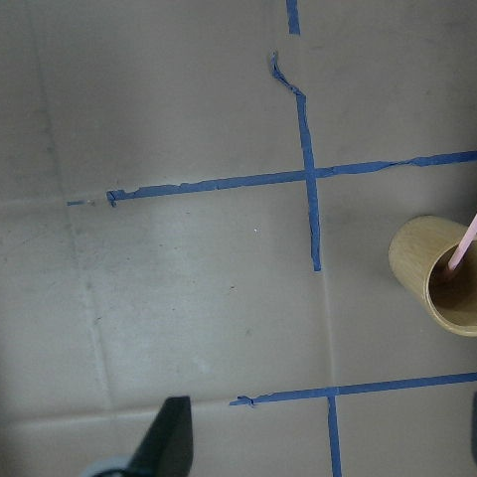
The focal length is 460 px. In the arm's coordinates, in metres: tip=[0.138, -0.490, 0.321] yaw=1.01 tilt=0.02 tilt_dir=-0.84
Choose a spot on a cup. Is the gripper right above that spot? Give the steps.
Cup: pixel (473, 303)
Going straight down, the gripper lands at: (309, 259)
Offset right in the image ≈ 0.145 m
Offset up in the image ≈ -0.029 m
Image right, in the arm's axes = (cos(yaw), sin(yaw)) = (cos(1.01), sin(1.01)) = (0.532, 0.847)
Image up, in the arm's axes = (-sin(yaw), cos(yaw)) = (-0.847, 0.532)
Move = offset right × image right + offset up × image up = 0.145 × (0.532, 0.847) + (-0.029) × (-0.847, 0.532) = (0.102, 0.107) m
Goal = tip + move = (0.138, -0.490) + (0.102, 0.107) = (0.240, -0.383) m
Distance to move = √(0.102² + 0.107²) = 0.148 m
Lined up (within 0.02 m)? 0.148 ≥ 0.02, so no
